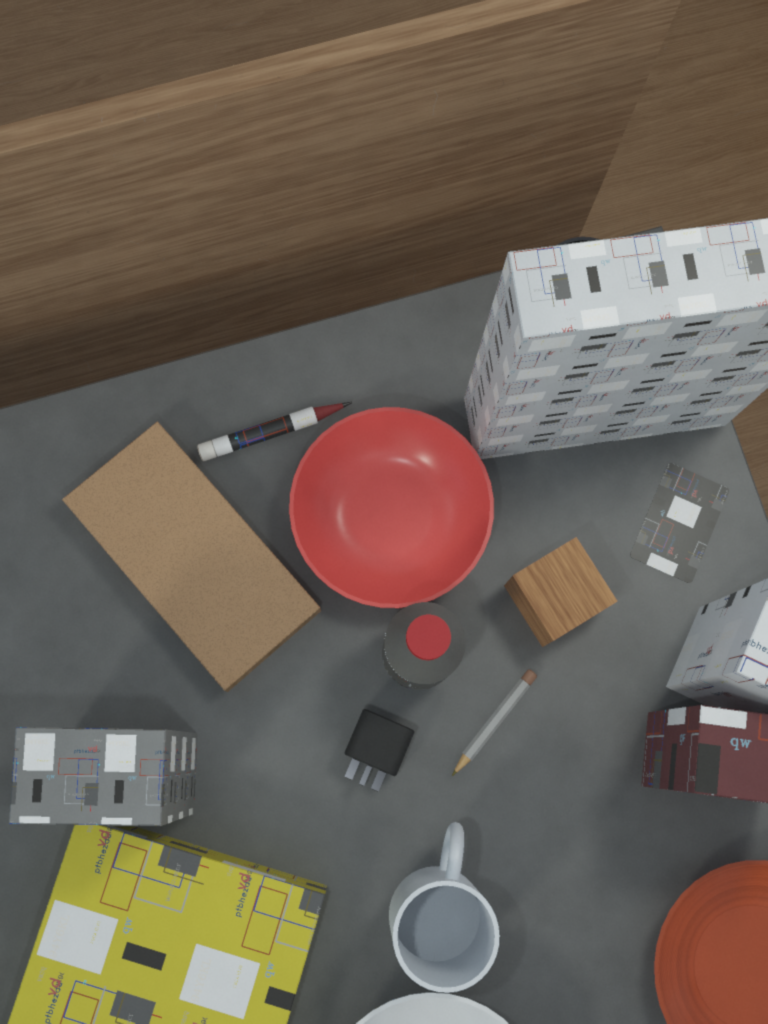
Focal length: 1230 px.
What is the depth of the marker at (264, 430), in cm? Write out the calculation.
Real span: about 12.9 cm
Endpoints: (199, 453), (351, 402)
Apparent span = sqrt((351 - 199)^2 + (453 - 402)^2) = 160 px
Distance from the camera = focal length * real span / apparent span = 1230 * 12.9 / 160 = 99.2 cm
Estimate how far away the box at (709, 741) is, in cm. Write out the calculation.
Real span: about 5.7 cm
Endpoints: (702, 794), (714, 707)
Apparent span = sqrt((714 - 702)^2 + (794 - 707)^2) = 88 px
Distance from the camera = focal length * real span / apparent span = 1230 * 5.7 / 88 = 79.7 cm
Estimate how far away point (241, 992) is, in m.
0.866
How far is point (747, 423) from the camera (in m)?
1.655
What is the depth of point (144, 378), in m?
1.012
